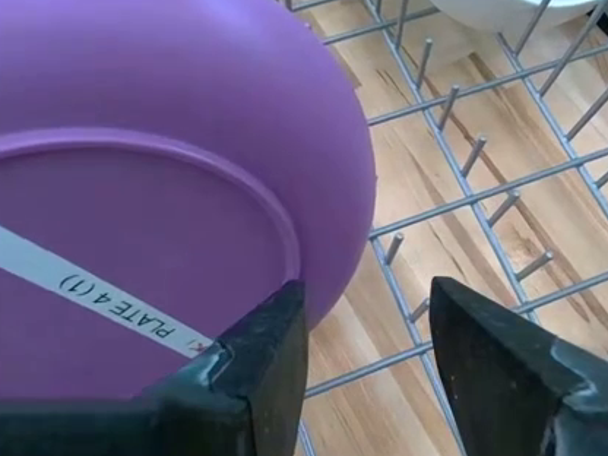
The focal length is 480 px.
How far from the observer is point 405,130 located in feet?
1.060

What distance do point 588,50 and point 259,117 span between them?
1.098ft

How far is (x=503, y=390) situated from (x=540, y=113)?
30.5 cm

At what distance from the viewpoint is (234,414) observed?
0.177 feet

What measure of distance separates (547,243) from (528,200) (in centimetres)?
3.0

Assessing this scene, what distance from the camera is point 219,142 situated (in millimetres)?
112

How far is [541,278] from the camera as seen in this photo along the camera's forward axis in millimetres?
285

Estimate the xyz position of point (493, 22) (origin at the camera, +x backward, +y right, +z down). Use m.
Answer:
(-0.267, 0.109, -0.118)

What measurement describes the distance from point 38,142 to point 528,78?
0.306 metres

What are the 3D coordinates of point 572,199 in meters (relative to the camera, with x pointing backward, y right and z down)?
(-0.302, 0.176, -0.019)

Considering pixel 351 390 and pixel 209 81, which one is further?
pixel 351 390

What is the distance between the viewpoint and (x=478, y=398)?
0.264 feet

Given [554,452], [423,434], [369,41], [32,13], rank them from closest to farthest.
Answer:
[554,452] → [32,13] → [423,434] → [369,41]

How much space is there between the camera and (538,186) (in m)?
0.306

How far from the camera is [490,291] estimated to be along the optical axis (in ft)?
0.929

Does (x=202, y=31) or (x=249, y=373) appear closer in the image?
(x=249, y=373)

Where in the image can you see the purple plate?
[111, 155]

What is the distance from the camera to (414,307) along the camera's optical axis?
0.923 feet
